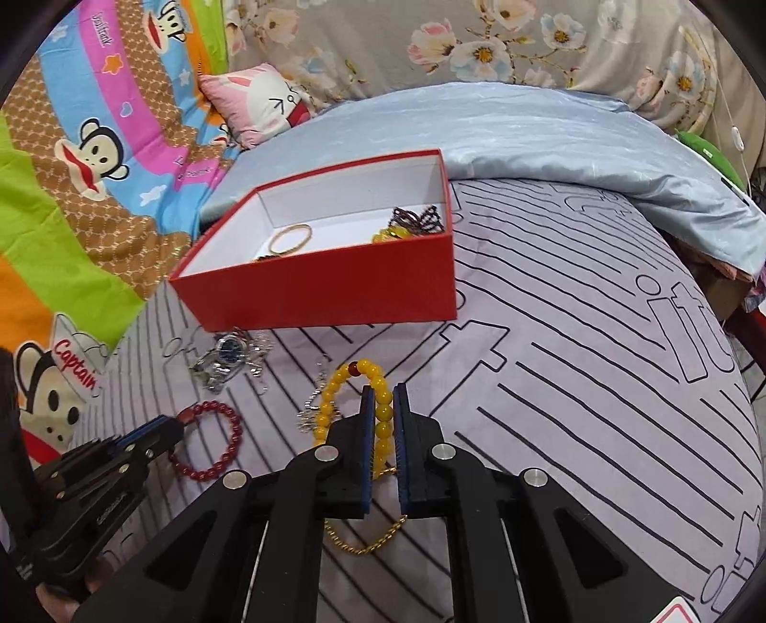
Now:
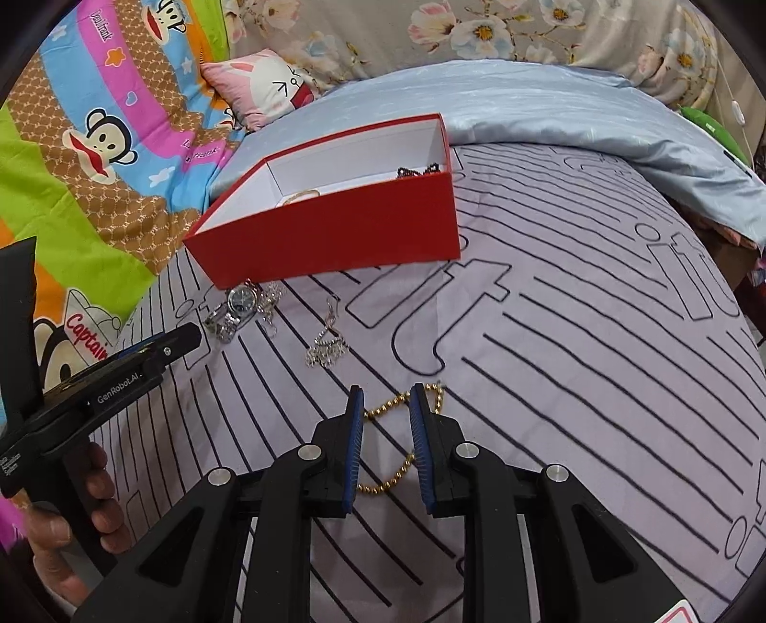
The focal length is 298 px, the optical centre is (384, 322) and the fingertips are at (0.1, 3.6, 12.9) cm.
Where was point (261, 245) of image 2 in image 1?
[251, 295]
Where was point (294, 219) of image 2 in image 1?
[284, 272]
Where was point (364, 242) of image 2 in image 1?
[357, 300]
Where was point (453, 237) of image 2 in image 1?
[450, 298]
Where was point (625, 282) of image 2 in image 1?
[622, 344]
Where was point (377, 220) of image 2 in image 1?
[373, 280]
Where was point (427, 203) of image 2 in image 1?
[424, 265]
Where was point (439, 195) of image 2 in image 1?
[437, 256]
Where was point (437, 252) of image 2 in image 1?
[433, 312]
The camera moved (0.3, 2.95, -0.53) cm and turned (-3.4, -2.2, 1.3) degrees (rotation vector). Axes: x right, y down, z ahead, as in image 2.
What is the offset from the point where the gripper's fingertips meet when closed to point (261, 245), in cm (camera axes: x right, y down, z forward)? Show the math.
Match in image 1: (251, 295)
Lens distortion: too large to triangulate
Depth: about 20.7 cm
Right of the camera: about -9.4 cm
Down from the camera: about -5.8 cm
Offset = (right, down, depth) - fingertips = (-9.4, -5.8, 20.7) - (0.1, 3.6, 12.9) = (-9.5, -9.4, 7.8) cm
Is that point where the fingertips would close? no
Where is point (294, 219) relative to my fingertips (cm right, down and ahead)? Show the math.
Match in image 1: (284, 272)
Lens distortion: too large to triangulate
Depth: about 18.5 cm
Right of the camera: about -6.1 cm
Down from the camera: about -6.9 cm
Offset = (right, down, depth) - fingertips = (-6.1, -6.9, 18.5) - (0.1, 3.6, 12.9) = (-6.2, -10.5, 5.6) cm
Is that point where the fingertips would close? no
